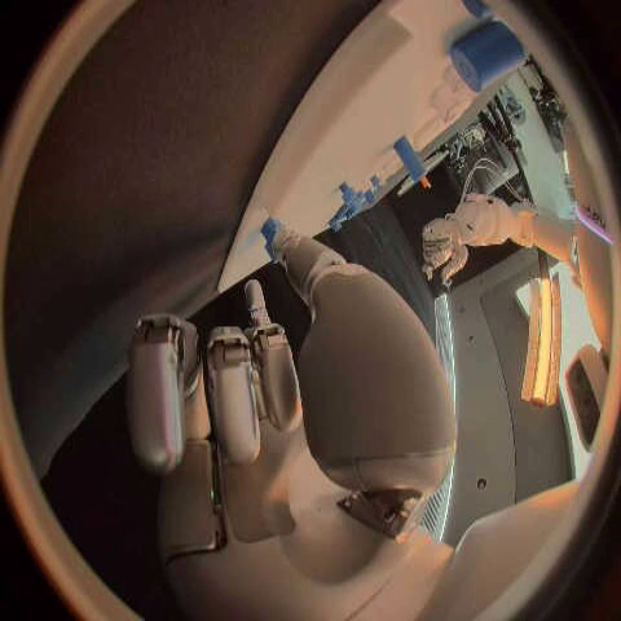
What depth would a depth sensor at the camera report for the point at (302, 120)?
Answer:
That's 0.061m.
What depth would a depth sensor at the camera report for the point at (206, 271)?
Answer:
That's 0.126m.
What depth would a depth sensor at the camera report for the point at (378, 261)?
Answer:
That's 1.350m.
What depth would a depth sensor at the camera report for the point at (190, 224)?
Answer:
That's 0.074m.
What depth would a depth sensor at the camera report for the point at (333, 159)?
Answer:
That's 0.086m.
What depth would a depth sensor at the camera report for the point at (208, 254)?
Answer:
That's 0.110m.
